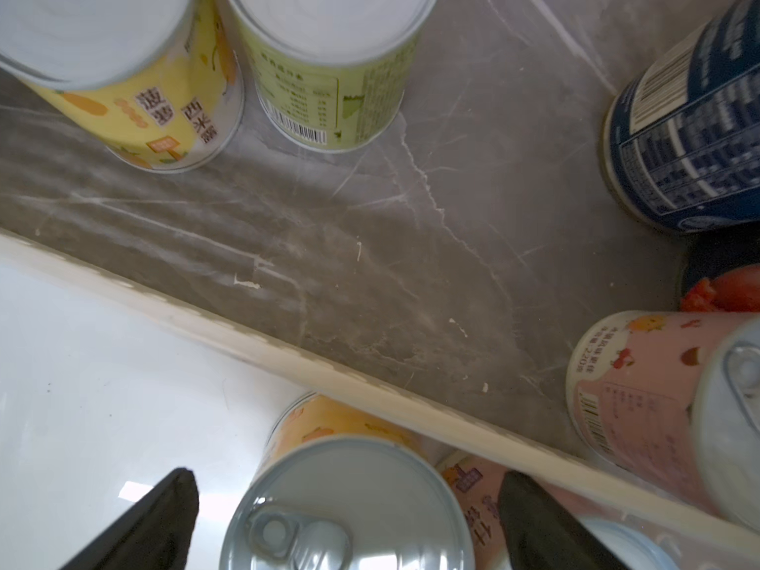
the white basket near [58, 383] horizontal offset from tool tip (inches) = left: 5
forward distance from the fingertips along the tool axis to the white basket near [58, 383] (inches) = 2
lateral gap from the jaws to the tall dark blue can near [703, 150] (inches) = right: 5
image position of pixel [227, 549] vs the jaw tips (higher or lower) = lower
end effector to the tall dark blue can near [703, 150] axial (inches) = 3
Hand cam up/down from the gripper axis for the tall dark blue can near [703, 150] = up
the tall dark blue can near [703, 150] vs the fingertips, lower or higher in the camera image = higher
